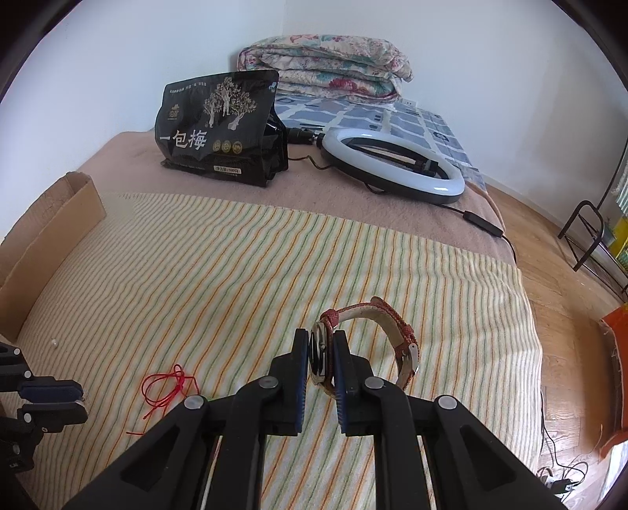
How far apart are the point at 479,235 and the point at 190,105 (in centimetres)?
45.6

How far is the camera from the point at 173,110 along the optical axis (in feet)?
0.880

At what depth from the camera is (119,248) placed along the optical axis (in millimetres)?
208

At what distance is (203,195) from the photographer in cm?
27.8

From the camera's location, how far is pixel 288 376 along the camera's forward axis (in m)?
0.084

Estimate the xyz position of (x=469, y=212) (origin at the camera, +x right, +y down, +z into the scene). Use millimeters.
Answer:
(220, -85, 287)

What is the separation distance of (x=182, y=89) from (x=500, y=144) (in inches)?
64.48

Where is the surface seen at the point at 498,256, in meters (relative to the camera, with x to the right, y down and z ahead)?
(0.243, -0.021, 0.252)

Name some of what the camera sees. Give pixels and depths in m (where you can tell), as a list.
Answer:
- folded floral quilt (326, 63)
- black snack bag (220, 130): 0.264 m
- white ring light (393, 165)
- cardboard box (51, 224)
- wristwatch (320, 355): 0.112 m

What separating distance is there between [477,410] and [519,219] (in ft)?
4.769

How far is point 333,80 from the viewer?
763mm

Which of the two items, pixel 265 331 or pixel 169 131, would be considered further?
pixel 169 131

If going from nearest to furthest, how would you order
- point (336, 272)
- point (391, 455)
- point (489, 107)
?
point (391, 455) < point (336, 272) < point (489, 107)

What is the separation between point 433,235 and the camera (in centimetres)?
26.1

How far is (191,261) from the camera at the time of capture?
203 mm

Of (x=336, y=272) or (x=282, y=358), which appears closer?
(x=282, y=358)

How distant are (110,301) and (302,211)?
0.222 m

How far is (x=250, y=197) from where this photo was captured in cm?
28.0
